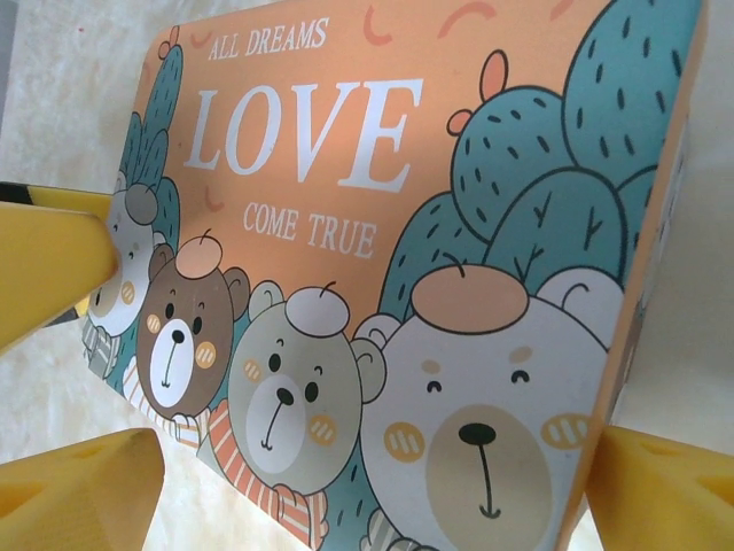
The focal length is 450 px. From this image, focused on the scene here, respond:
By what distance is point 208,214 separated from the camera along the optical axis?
130mm

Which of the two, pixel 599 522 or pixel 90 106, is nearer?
pixel 599 522

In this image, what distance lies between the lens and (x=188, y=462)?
24.2 cm

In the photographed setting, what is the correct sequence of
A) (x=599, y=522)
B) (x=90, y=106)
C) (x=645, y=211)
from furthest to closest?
(x=90, y=106) → (x=599, y=522) → (x=645, y=211)

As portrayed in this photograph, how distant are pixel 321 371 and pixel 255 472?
0.033 metres

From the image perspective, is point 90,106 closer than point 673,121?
No

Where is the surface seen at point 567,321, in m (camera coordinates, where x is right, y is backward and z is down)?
(0.032, -0.071, 0.007)

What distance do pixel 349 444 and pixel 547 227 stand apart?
0.057m

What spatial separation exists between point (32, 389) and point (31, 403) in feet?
0.037

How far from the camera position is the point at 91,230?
9.7cm

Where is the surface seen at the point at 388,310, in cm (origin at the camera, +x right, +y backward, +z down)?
(0.4, -9.0, 0.6)

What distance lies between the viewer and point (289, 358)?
0.342 ft

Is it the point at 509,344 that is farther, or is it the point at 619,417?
the point at 619,417

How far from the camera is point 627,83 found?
0.069 m

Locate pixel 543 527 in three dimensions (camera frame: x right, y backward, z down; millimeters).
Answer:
(28, -71, 39)

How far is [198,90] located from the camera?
0.140 m

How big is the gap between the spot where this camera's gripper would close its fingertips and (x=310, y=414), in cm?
1.6

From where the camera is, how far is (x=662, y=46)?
67 mm

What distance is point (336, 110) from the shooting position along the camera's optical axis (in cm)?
10.4

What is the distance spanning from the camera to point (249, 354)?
0.370ft

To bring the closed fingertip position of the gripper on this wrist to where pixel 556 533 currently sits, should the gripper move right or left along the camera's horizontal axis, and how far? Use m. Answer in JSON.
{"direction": "right", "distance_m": 0.029}

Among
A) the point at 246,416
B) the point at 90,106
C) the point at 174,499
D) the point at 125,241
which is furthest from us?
the point at 90,106

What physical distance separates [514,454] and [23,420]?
0.456 m

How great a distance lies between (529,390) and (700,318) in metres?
0.079

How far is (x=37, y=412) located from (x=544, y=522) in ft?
1.414

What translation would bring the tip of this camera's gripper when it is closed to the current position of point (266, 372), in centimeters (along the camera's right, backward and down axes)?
(-2.5, -1.5, -1.3)

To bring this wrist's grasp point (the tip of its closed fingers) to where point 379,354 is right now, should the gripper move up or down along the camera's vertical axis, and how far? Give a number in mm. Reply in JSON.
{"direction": "up", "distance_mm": 21}
